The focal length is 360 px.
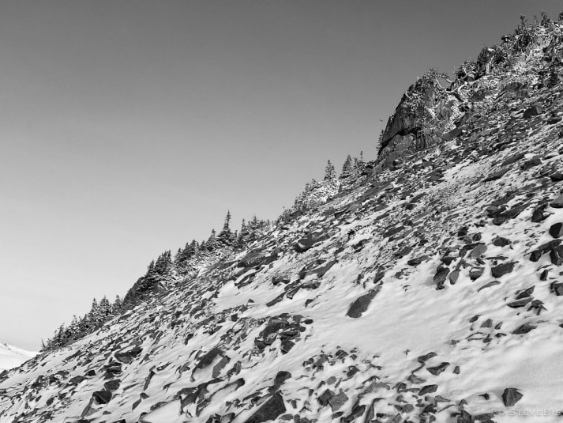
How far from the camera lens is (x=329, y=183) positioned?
5800 cm

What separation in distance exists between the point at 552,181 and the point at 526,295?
699 cm

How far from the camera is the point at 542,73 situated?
32.3 meters

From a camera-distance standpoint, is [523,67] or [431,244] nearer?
[431,244]

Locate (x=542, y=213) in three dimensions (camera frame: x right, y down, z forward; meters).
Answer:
(8.14, 0.05, 11.14)

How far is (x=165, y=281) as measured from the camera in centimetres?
6190

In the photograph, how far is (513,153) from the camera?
1868cm

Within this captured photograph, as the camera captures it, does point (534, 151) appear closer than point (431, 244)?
No

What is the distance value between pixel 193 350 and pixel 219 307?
183 inches

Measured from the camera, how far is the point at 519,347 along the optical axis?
7100 millimetres

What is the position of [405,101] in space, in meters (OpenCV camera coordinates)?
(14.64, -12.94, 42.62)

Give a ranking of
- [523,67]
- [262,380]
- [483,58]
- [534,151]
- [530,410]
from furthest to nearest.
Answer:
1. [483,58]
2. [523,67]
3. [534,151]
4. [262,380]
5. [530,410]

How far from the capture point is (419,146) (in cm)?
3622

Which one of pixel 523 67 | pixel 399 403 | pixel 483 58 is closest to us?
pixel 399 403

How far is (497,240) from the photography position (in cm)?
1105

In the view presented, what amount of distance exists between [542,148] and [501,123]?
10572mm

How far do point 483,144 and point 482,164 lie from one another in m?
4.97

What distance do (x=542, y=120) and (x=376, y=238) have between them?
14.0 meters

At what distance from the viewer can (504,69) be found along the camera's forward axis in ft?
125

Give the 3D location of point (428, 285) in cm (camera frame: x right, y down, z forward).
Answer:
(452, 229, 1110)

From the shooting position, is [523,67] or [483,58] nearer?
[523,67]

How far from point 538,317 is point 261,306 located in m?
10.7

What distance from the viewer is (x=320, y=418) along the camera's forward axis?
24.5ft
